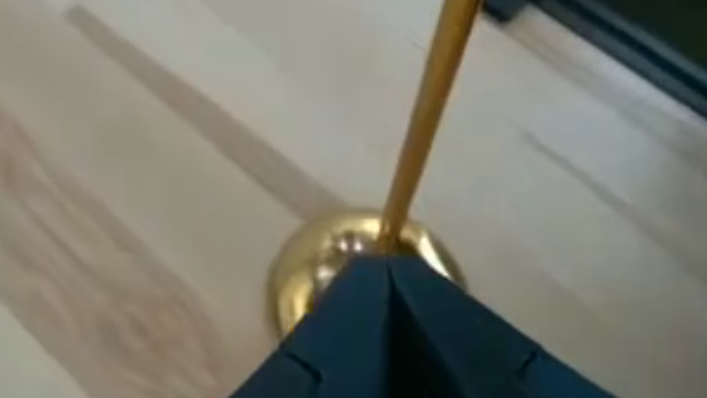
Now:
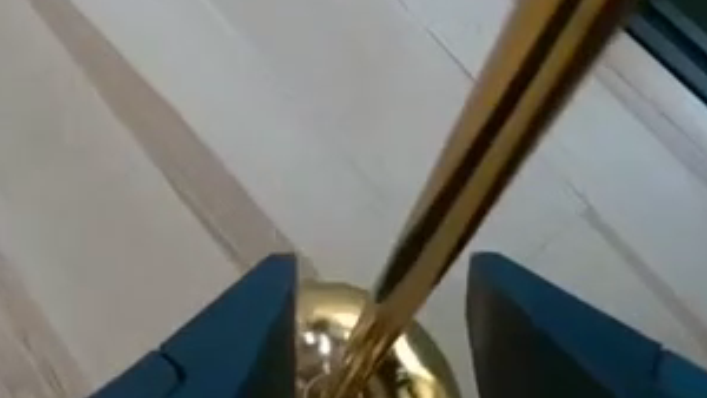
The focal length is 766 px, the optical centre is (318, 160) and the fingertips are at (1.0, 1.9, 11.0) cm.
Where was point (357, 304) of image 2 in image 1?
[375, 217]
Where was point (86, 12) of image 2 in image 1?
[145, 52]
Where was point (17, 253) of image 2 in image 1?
[134, 223]
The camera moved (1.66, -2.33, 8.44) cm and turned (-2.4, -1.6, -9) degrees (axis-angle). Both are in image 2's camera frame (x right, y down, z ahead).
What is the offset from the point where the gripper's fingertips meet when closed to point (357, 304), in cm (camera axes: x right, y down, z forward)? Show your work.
Same point in image 1: (375, 217)
Lens distortion: small
With the camera's turn undone = (375, 217) rotated by (2.4, 1.6, 9) degrees = (389, 195)
Disparity in y = 195 - 304 = -109 px
Pixels from centre = 195 - 160 = 35 px
Depth = (focal length × move down - pixels from centre × move ahead) / disparity = (766 × (-2.33) - 35 × 8.44) / (-109) = (-1784.78 - 295.4) / (-109) = -2080.18 / (-109) = 19.1 cm
Right of the camera = (x - centre x) × depth / focal length = (357 - 318) × 19.1 / 766 = 1.0 cm
Down from the camera = (y - centre y) × depth / focal length = (304 - 160) × 19.1 / 766 = 3.6 cm
Offset = (right, down, depth) - fingertips = (1.0, 3.6, 19.1) - (1.0, 1.9, 11.0) = (0.0, 1.7, 8.1) cm
Between the fingers? no
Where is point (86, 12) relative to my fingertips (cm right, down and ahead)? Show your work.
Same point in image 1: (145, 52)
Lens distortion: small
With the camera's turn undone = (145, 52) rotated by (2.4, 1.6, 9) degrees = (188, -4)
Disparity in x = 188 - 86 = 102 px
Pixels from centre = 188 - 318 = -130 px
Depth = (focal length × move right - pixels from centre × move ahead) / disparity = (766 × 1.66 - (-130) × 8.44) / 102 = (1271.56 - (-1097.2)) / 102 = 2368.76 / 102 = 23.2 cm
Right of the camera = (x - centre x) × depth / focal length = (86 - 318) × 23.2 / 766 = -7.0 cm
Down from the camera = (y - centre y) × depth / focal length = (12 - 160) × 23.2 / 766 = -4.5 cm
Offset = (right, down, depth) - fingertips = (-7.0, -4.5, 23.2) - (1.0, 1.9, 11.0) = (-8.0, -6.4, 12.2) cm
Between the fingers? no
